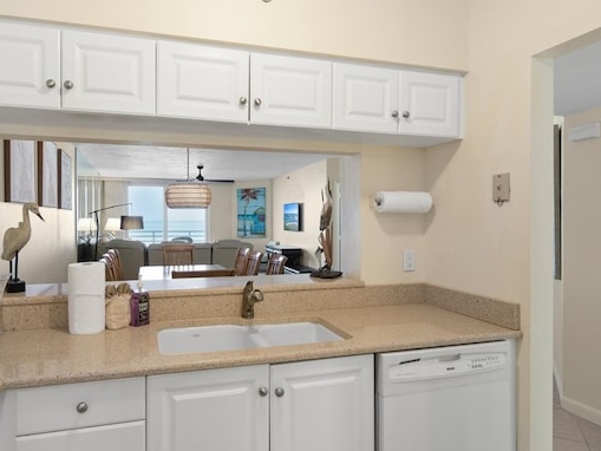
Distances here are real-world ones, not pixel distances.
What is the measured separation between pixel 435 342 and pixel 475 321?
1.37 feet

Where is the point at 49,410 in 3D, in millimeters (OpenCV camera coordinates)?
(-744, 547, 1169)

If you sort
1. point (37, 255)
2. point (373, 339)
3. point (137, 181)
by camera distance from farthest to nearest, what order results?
1. point (137, 181)
2. point (37, 255)
3. point (373, 339)

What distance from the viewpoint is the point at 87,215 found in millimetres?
7485

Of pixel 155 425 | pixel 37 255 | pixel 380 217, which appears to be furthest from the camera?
pixel 37 255

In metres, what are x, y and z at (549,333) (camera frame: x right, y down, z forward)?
(1.01, 0.45, 1.79)

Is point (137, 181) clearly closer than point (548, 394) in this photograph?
No

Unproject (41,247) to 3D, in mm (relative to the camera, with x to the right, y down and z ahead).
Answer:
(-2191, 185, 3413)

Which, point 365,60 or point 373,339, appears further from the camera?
point 365,60

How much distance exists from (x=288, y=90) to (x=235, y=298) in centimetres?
97

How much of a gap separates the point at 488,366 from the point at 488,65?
4.28ft

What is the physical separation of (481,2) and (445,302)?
1420mm

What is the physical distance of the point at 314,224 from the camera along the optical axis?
24.6 ft

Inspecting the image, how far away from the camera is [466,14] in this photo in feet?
6.99

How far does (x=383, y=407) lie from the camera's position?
1547 millimetres

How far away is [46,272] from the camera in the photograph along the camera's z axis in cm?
358

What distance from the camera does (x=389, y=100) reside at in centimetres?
197

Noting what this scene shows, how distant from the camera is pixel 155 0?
1.61 m

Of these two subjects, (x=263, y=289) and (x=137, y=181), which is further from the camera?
(x=137, y=181)

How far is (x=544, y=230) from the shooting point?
1.78m

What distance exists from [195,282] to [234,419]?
3.46 ft

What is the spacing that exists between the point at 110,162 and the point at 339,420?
22.0 feet

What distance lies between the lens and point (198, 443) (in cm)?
131
